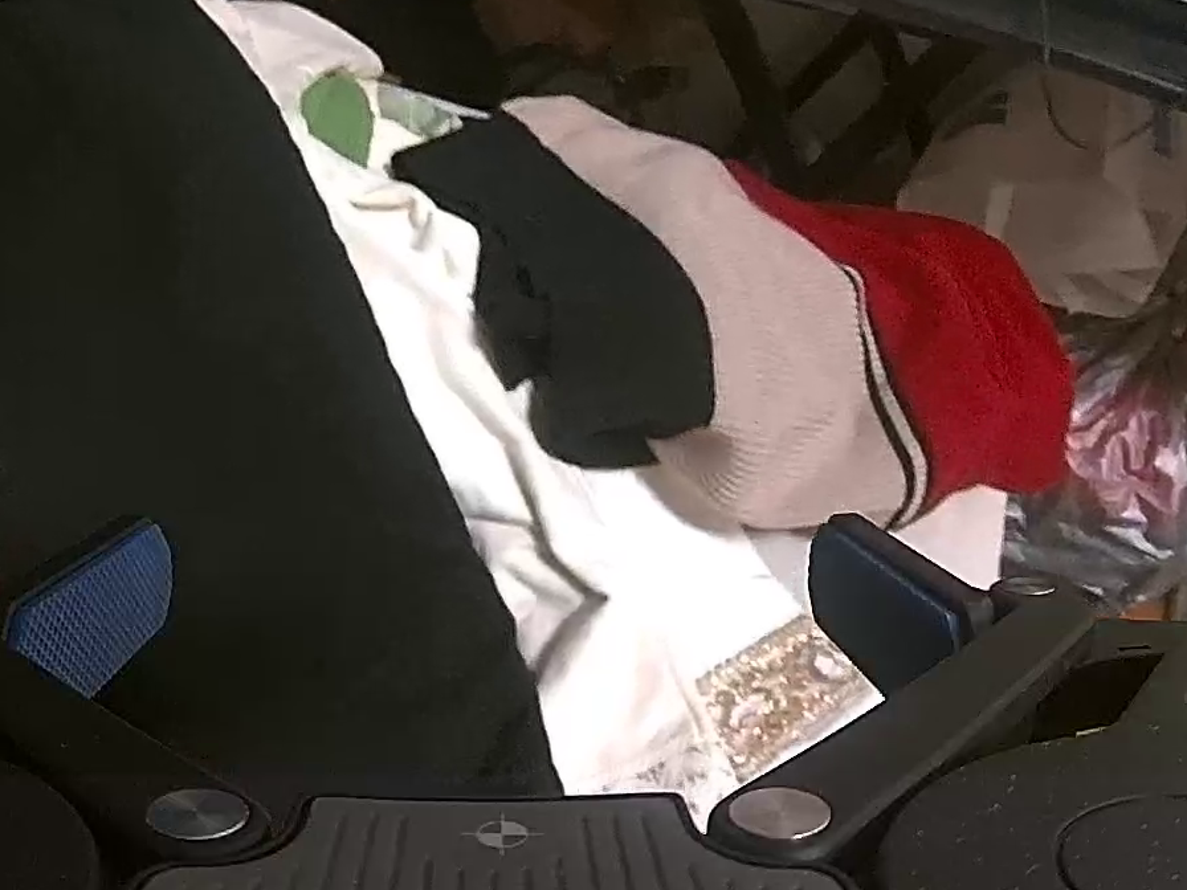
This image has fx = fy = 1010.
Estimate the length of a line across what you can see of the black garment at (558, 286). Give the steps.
Real size ≈ 10.4 cm
Edge pixels: (481, 332), (652, 233)
Size in the image = √((652 - 481)² + (332 - 233)²) = 198 px
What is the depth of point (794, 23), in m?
1.22
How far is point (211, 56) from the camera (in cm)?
54.4
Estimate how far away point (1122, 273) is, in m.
0.87
